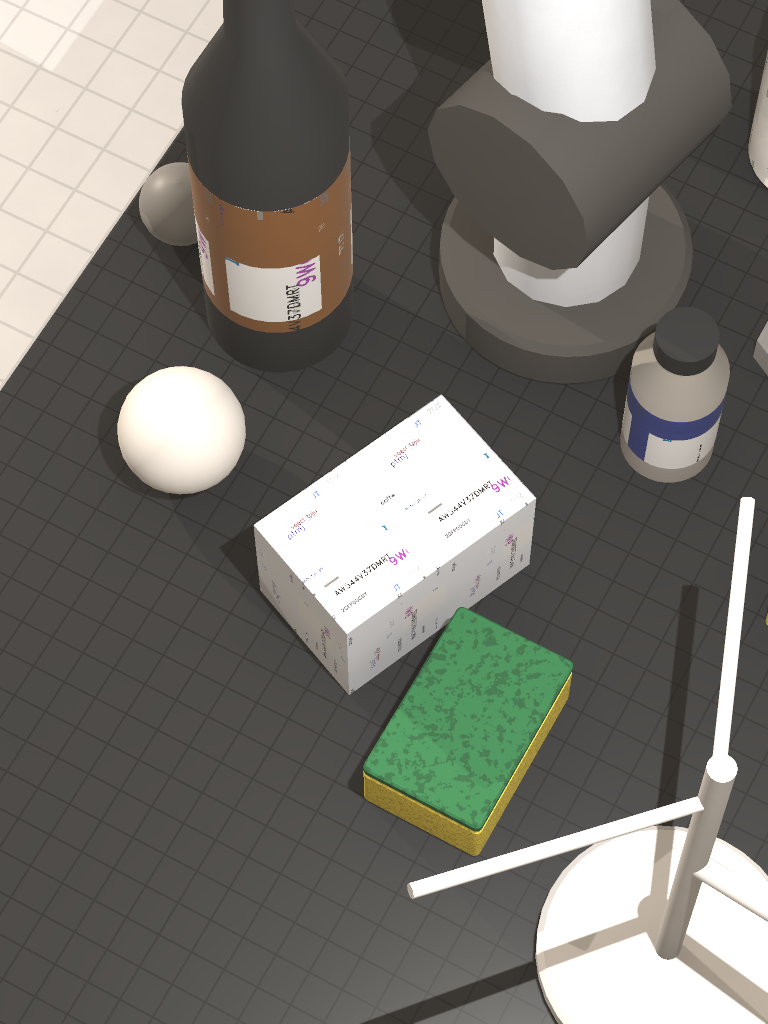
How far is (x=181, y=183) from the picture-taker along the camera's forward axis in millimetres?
1374

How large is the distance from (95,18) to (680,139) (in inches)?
47.61

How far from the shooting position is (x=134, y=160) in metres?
2.298

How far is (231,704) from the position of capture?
1.292 m

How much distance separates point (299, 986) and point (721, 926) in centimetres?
19.4

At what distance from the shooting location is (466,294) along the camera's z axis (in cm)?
135.4

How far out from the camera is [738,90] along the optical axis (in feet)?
4.760

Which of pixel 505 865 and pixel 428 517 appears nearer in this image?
pixel 505 865

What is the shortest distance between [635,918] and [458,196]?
35.1cm

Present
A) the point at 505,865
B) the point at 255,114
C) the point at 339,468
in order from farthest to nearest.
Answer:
the point at 339,468 > the point at 255,114 > the point at 505,865

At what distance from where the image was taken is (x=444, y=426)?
50.23 inches

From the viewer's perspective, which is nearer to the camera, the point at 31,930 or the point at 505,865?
the point at 505,865

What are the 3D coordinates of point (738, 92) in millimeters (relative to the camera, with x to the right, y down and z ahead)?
(191, -226, 1450)

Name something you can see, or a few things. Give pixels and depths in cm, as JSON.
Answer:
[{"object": "ball", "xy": [181, 430], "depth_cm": 129.2}, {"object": "box", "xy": [395, 543], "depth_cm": 124.8}]

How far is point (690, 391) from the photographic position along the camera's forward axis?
50.09 inches

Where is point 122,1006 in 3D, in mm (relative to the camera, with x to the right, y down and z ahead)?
(-119, 225, 1226)

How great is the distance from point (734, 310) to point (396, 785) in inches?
12.93

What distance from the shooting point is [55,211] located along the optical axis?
2.276m
